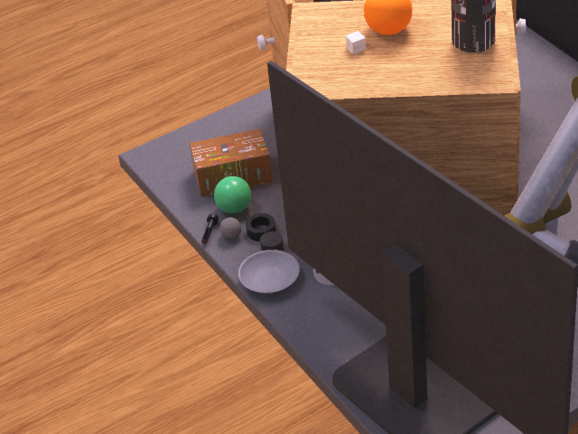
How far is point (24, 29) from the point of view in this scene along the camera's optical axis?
465.0cm

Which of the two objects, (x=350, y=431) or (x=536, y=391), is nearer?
(x=536, y=391)

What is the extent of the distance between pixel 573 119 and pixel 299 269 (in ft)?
1.852

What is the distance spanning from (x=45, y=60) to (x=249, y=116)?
1.986 meters

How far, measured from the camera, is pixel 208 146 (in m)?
2.514

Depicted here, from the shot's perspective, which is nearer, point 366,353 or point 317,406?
point 366,353

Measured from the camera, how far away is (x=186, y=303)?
365.8 centimetres

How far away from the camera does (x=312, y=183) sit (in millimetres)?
2080

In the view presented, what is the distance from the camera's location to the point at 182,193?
2524mm

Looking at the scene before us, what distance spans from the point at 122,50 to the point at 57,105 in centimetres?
31.4

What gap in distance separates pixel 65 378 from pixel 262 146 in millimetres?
1226

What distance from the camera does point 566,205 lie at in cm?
221.0

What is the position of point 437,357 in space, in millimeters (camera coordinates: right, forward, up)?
(207, 2032, -196)

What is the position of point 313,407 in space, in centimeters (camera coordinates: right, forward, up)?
(5.7, 336.7, -43.9)

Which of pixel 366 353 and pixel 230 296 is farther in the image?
pixel 230 296

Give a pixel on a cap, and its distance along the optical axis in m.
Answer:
[272,241], 2.376 m

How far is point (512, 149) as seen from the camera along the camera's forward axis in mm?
2201

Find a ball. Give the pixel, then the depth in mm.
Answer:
(230,228), 2400 mm

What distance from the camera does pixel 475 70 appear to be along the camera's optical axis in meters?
2.180
